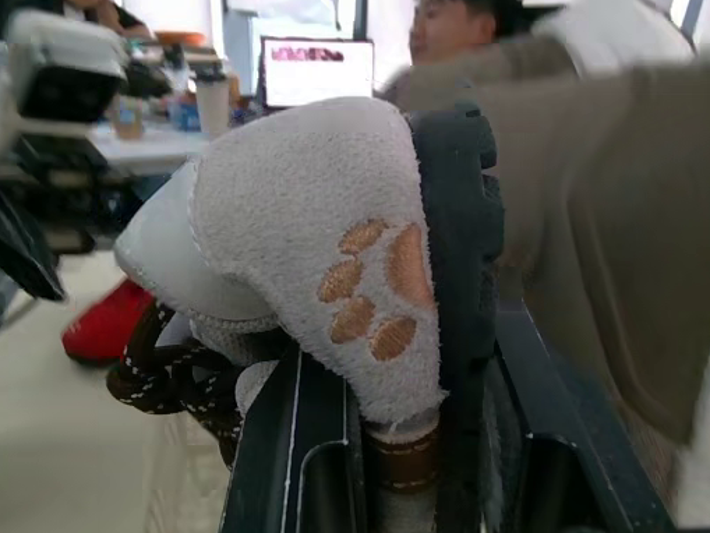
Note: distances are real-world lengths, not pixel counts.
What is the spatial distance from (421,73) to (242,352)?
0.15 metres

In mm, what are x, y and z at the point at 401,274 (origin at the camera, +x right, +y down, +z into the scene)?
(5, 1, 63)

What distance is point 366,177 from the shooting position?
64mm

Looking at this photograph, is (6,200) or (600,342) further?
(6,200)

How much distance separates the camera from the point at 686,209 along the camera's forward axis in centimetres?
10.9

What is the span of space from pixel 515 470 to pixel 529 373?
12 millimetres

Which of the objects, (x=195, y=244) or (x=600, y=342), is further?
(x=600, y=342)

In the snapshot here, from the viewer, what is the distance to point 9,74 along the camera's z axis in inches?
9.75

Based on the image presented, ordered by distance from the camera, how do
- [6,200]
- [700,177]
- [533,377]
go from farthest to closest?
[6,200] → [700,177] → [533,377]

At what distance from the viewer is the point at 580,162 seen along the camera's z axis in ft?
0.40

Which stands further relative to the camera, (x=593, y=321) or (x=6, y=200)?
(x=6, y=200)

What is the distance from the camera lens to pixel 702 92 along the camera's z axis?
11.4 centimetres

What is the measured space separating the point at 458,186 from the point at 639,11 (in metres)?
0.17

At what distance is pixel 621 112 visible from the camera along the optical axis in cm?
12.1

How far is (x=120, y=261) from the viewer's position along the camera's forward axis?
0.274 feet

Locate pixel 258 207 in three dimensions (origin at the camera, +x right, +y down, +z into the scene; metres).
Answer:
(-0.012, -0.007, 0.065)

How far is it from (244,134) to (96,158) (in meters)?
0.24

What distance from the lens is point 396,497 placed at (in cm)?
7.0

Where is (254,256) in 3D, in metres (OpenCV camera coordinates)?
(-0.012, -0.001, 0.065)

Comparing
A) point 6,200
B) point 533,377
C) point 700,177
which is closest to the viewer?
point 533,377

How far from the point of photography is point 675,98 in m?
0.12

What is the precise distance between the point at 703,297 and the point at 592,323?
0.02 metres
